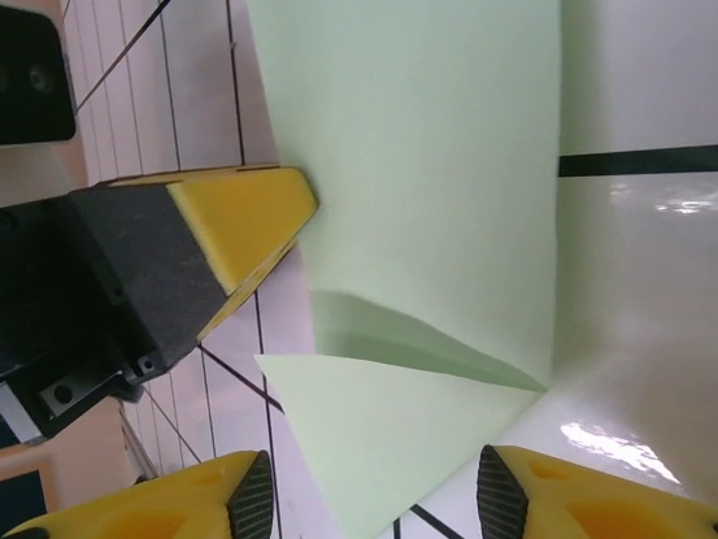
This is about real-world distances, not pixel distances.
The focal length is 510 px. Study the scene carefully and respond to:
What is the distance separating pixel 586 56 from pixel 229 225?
0.322 ft

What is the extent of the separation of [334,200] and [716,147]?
0.353 ft

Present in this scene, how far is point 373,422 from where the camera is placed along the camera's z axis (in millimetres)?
157

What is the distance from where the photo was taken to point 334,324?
179 millimetres

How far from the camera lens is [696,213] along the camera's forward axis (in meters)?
0.080

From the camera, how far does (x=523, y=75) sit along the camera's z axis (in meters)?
0.102

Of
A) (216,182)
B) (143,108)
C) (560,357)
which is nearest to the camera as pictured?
(560,357)

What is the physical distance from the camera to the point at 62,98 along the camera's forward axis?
183 millimetres

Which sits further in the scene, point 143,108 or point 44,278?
point 143,108

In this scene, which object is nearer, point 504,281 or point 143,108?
point 504,281

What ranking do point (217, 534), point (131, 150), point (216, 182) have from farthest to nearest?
1. point (131, 150)
2. point (216, 182)
3. point (217, 534)

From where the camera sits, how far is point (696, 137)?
0.078m

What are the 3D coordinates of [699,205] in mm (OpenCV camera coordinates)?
(53, -10, 79)

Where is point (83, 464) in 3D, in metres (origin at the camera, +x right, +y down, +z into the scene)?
(-0.392, 0.278, 0.721)

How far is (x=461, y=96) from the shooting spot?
117 mm

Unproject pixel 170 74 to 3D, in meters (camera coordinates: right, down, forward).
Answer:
(-0.107, -0.111, 0.295)

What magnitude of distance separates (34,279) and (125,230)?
1.29 inches

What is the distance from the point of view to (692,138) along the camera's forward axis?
0.258ft

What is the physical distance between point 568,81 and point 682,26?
0.79 inches

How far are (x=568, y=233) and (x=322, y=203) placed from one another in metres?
0.089

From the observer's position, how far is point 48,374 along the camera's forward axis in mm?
154

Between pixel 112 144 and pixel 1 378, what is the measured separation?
15.03 inches

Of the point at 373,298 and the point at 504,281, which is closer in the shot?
the point at 504,281
